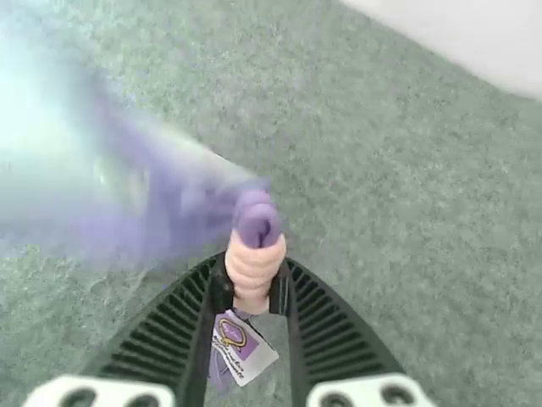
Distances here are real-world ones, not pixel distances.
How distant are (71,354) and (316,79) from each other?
12.61 inches

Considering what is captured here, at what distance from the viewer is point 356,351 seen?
87 mm

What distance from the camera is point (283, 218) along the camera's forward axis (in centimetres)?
32.0

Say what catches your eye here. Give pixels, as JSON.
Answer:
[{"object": "pouch", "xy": [127, 204]}, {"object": "small paper tag", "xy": [240, 343]}]

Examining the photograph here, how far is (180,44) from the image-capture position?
1.259 feet

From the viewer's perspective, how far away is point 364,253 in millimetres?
318

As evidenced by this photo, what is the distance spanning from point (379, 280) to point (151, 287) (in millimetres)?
177

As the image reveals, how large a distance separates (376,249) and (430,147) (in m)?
0.131

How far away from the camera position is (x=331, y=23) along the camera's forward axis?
43.4cm

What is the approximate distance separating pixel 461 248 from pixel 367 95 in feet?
0.581

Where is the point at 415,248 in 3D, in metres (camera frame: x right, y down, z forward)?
(0.116, 0.038, 0.329)

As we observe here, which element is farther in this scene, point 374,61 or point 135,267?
point 374,61

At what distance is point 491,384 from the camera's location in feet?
0.944

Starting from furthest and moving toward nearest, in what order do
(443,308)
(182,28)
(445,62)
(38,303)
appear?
1. (445,62)
2. (182,28)
3. (443,308)
4. (38,303)

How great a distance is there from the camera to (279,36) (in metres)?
0.412

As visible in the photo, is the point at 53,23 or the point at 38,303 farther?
the point at 53,23

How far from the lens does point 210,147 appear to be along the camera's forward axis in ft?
1.110

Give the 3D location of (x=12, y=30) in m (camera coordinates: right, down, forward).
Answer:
(-0.253, -0.164, 0.358)
